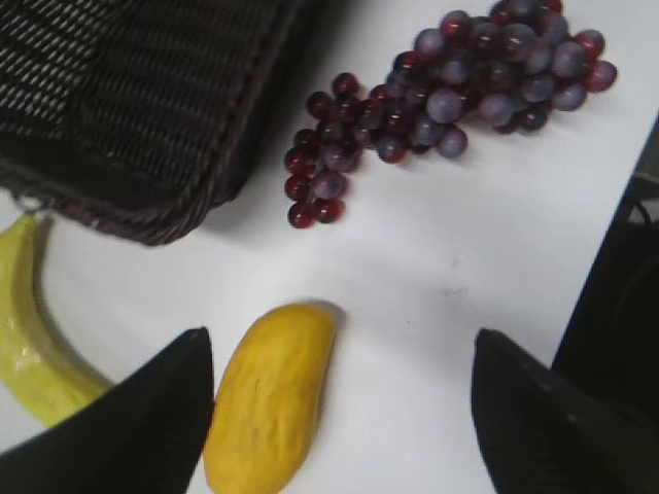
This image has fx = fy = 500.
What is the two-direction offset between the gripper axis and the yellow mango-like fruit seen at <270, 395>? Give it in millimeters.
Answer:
left 39 mm / down 117 mm
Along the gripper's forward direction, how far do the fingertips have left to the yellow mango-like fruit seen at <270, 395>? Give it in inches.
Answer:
5.4 in
